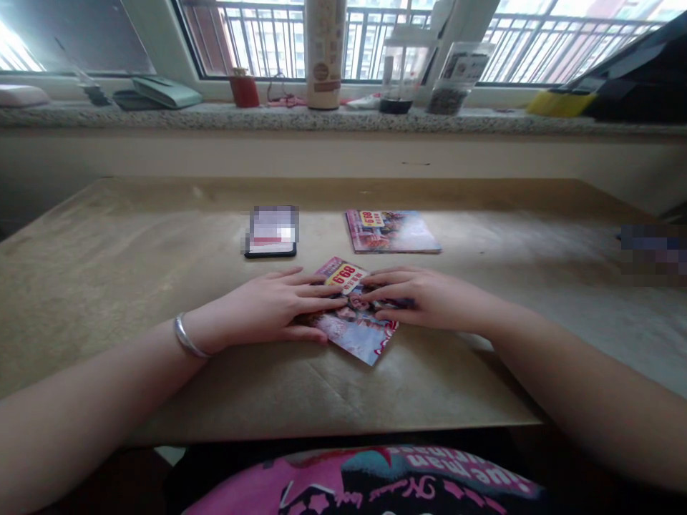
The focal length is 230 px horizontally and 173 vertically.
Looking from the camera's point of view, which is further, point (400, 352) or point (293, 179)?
point (293, 179)

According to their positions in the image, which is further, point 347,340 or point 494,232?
point 494,232

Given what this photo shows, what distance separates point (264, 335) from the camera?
8.30 inches

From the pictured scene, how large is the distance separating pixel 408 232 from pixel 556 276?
22.1 cm

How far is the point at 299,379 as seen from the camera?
221 mm

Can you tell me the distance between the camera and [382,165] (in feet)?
1.83

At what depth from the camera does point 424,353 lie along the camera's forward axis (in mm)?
255

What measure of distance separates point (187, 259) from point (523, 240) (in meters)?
0.55

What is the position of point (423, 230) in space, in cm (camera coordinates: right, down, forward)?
(13.9, -6.3, 42.1)

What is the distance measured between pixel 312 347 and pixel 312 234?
236 mm

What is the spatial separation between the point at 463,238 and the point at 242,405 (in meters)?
0.43

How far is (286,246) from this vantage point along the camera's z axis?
1.153 ft

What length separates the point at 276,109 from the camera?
0.43 m

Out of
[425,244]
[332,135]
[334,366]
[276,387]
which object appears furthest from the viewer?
[332,135]

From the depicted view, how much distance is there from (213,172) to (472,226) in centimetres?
59.1

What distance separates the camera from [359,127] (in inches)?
17.50

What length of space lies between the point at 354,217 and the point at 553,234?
0.35 m

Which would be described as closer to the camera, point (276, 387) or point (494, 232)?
point (276, 387)

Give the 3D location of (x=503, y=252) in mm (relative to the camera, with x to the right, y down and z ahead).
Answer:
(255, -10, 393)

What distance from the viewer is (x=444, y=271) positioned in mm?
348

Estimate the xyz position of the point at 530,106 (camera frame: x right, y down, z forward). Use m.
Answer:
(0.369, -0.401, 0.493)

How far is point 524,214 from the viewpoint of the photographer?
1.605ft

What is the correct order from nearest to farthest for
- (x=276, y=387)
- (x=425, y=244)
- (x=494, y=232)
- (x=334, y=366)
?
(x=276, y=387), (x=334, y=366), (x=425, y=244), (x=494, y=232)
